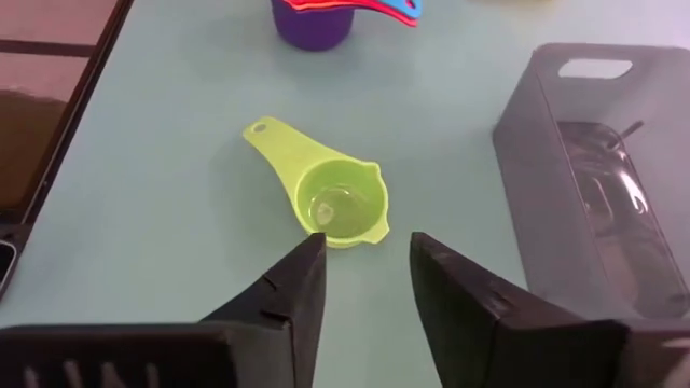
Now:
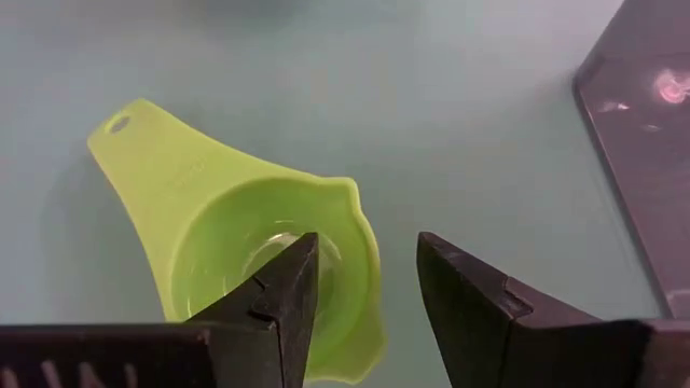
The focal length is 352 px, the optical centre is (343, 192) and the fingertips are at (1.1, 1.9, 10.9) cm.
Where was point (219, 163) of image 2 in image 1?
[313, 150]
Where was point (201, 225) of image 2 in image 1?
[307, 178]
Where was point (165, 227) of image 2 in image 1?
[291, 176]
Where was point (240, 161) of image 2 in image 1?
[324, 150]
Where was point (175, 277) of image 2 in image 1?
[298, 198]
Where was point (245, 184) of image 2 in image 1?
[327, 161]
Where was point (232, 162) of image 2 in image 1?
[319, 150]
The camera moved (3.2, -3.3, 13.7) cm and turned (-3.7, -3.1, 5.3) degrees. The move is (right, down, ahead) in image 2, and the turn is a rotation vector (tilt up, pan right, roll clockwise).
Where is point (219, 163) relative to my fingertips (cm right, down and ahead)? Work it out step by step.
Same point in image 1: (313, 150)
Lens distortion: small
With the camera's turn undone = (313, 150) rotated by (3.7, 3.1, -5.3) degrees = (327, 129)
Parallax in x = 327 - 219 = 108 px
Pixels from centre = 327 - 343 = -16 px
Depth = (focal length * move right - pixels from centre * move ahead) / parallax = (352 * 3.2 - (-16) * 13.7) / 108 = (1126.4 - (-219.2)) / 108 = 1345.6 / 108 = 12.5 cm
Right of the camera = (x - centre x) * depth / focal length = (219 - 343) * 12.5 / 352 = -4.4 cm
Down from the camera = (y - centre y) * depth / focal length = (163 - 192) * 12.5 / 352 = -1.0 cm
Offset = (right, down, depth) - fingertips = (-4.4, -1.0, 12.5) - (1.1, 1.9, 10.9) = (-5.5, -2.9, 1.6) cm
Is that point where the fingertips would close? no
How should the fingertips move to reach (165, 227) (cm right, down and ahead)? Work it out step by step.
Same point in image 1: (291, 176)
Lens distortion: small
With the camera's turn undone = (291, 176) rotated by (3.7, 3.1, -5.3) degrees = (308, 157)
Parallax in x = 308 - 165 = 143 px
Pixels from centre = 308 - 343 = -35 px
Depth = (focal length * move right - pixels from centre * move ahead) / parallax = (352 * 3.2 - (-35) * 13.7) / 143 = (1126.4 - (-479.5)) / 143 = 1605.9 / 143 = 11.2 cm
Right of the camera = (x - centre x) * depth / focal length = (165 - 343) * 11.2 / 352 = -5.7 cm
Down from the camera = (y - centre y) * depth / focal length = (227 - 192) * 11.2 / 352 = 1.1 cm
Offset = (right, down, depth) - fingertips = (-5.7, 1.1, 11.2) - (1.1, 1.9, 10.9) = (-6.8, -0.8, 0.3) cm
Is that point where the fingertips would close? no
